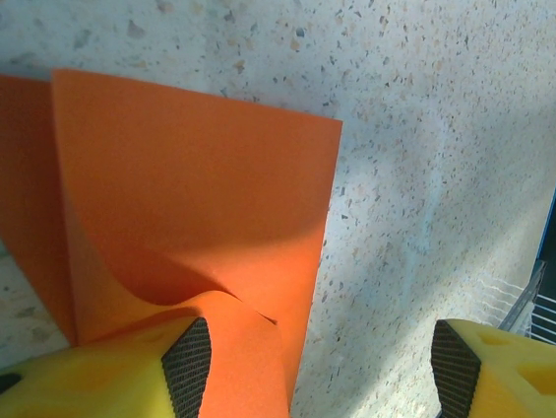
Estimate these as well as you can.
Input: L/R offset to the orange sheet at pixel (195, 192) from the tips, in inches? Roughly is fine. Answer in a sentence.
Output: Seen from the wrist camera, the orange sheet at pixel (195, 192) is offset from the fingertips by 1 in left.
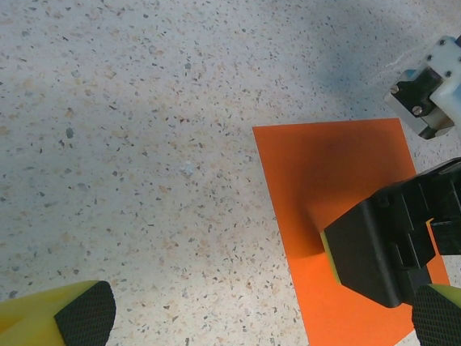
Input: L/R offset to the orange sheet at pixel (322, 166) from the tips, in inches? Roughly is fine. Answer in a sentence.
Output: Seen from the wrist camera, the orange sheet at pixel (322, 166) is offset from the fingertips by 2 in right.
